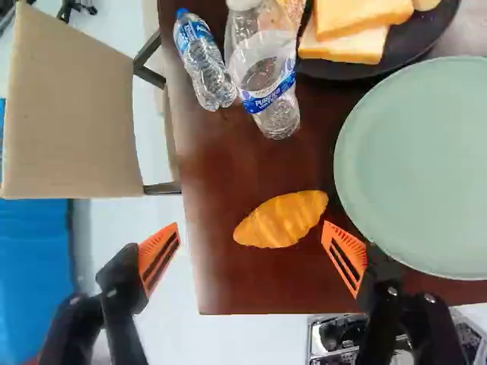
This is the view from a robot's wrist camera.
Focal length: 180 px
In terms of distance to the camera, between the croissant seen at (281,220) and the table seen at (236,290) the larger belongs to the table.
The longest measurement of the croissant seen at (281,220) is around 0.130 meters.
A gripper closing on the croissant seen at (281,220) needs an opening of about 0.066 meters.
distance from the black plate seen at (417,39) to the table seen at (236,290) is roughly 0.429 meters
